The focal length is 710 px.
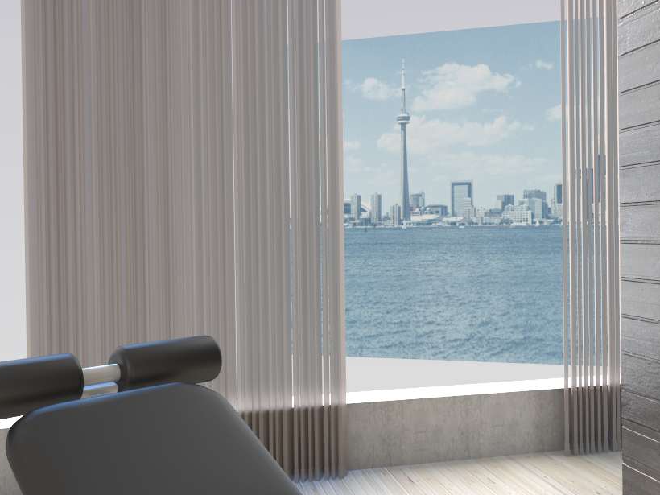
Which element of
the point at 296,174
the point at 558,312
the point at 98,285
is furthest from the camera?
the point at 558,312

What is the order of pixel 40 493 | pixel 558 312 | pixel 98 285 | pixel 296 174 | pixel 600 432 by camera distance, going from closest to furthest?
pixel 40 493
pixel 98 285
pixel 296 174
pixel 600 432
pixel 558 312

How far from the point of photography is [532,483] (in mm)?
2608

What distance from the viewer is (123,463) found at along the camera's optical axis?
0.98 meters

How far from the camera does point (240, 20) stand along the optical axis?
2590mm

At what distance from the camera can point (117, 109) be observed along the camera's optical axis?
2.51 m

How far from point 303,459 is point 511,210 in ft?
96.4

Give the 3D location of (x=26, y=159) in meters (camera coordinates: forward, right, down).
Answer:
(2.45, -1.03, -0.30)

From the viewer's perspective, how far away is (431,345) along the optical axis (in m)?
32.1

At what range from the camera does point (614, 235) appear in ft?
9.70

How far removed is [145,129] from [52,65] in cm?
37

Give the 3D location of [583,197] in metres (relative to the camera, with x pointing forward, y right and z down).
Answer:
(2.91, 1.04, -0.21)

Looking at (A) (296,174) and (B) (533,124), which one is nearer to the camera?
(A) (296,174)

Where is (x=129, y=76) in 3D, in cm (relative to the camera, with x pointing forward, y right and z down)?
(252, -70, -60)

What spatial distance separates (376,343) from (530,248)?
815cm

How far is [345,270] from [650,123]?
31.0 metres

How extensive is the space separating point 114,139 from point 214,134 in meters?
0.35

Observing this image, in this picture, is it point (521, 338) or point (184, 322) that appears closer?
point (184, 322)

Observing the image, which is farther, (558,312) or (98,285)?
(558,312)

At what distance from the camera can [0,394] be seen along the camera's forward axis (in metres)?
1.01

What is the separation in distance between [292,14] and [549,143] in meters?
29.5

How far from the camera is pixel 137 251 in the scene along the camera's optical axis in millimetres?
2541

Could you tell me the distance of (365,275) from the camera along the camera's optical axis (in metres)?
32.9
